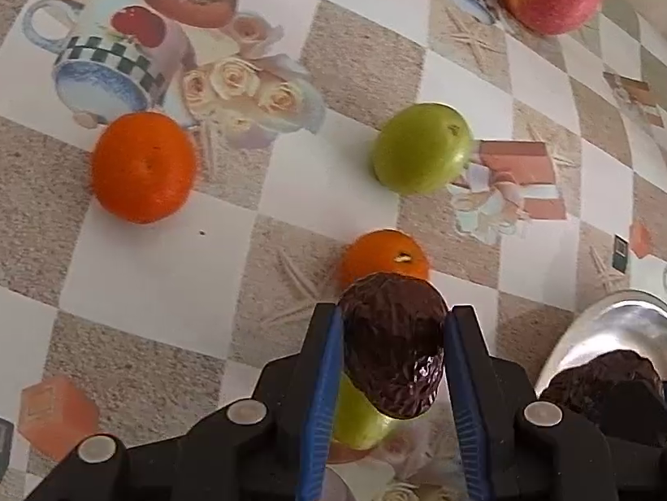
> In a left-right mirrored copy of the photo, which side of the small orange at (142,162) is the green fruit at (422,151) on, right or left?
Left
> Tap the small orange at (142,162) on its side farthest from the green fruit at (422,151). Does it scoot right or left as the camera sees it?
Right
